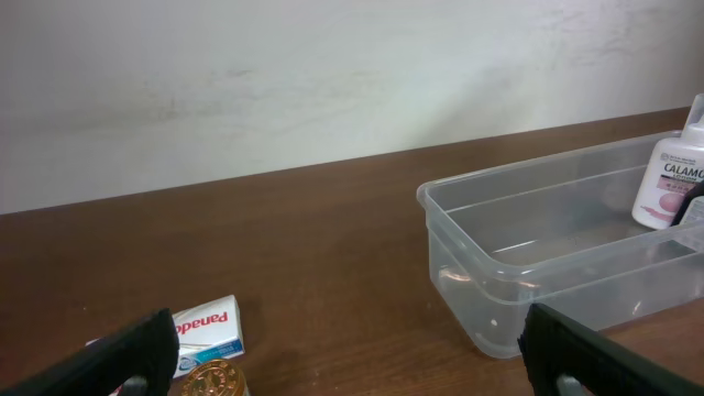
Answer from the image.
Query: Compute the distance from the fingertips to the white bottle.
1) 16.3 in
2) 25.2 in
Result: 1
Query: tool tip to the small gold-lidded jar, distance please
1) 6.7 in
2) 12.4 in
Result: 1
